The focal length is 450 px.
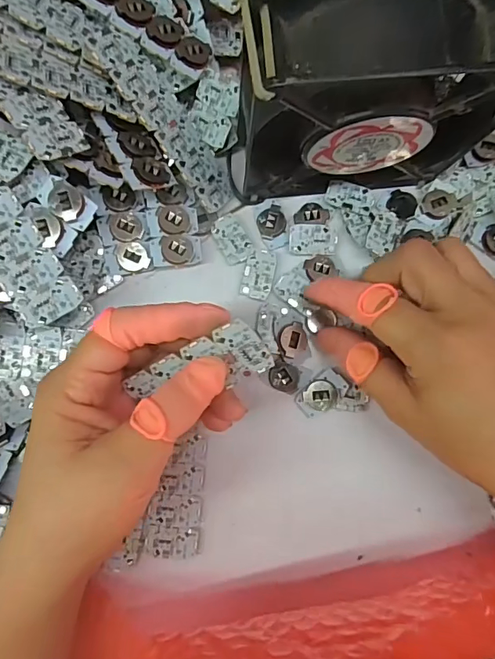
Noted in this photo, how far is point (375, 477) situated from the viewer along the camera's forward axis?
0.897ft

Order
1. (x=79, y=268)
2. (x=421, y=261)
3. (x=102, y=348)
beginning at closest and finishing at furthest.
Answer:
(x=102, y=348) < (x=421, y=261) < (x=79, y=268)

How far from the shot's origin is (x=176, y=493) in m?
0.259

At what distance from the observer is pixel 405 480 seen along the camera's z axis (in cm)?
27.2

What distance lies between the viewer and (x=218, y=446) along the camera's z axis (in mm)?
266

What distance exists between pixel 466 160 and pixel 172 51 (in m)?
0.186

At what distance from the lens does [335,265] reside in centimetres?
27.8

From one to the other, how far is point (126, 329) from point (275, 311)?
0.104 metres

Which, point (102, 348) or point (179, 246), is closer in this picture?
point (102, 348)

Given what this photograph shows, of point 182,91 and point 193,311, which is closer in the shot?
point 193,311

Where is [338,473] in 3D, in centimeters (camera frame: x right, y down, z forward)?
(5.6, 8.9, 27.5)

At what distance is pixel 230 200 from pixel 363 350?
122 millimetres

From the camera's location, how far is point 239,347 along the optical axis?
0.201m

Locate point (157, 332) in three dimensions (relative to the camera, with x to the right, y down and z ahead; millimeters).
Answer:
(-40, 1, 196)

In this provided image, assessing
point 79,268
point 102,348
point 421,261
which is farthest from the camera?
point 79,268

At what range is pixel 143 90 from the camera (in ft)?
0.801

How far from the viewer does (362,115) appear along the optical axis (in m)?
0.195

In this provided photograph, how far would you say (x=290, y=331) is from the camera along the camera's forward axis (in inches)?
10.42

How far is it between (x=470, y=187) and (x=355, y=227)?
0.075 meters

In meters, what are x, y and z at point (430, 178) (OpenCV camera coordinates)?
(0.112, -0.093, 0.275)

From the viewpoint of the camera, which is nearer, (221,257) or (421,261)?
(421,261)

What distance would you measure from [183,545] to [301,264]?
0.584 feet

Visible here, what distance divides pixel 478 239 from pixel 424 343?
0.119 meters
